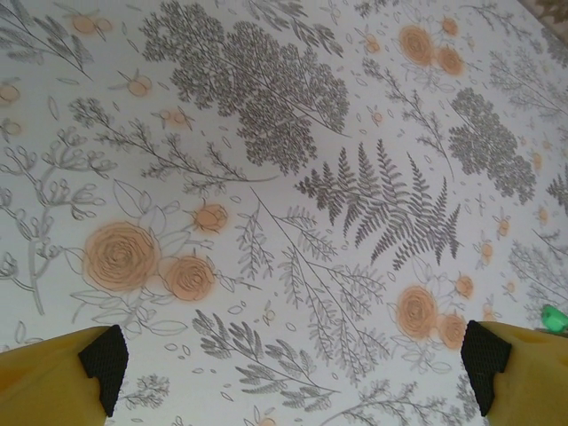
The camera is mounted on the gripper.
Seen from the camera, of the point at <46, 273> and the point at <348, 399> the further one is the point at <348, 399>.
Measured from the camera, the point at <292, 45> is 0.265 m away.
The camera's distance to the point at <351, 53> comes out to 0.286 m.
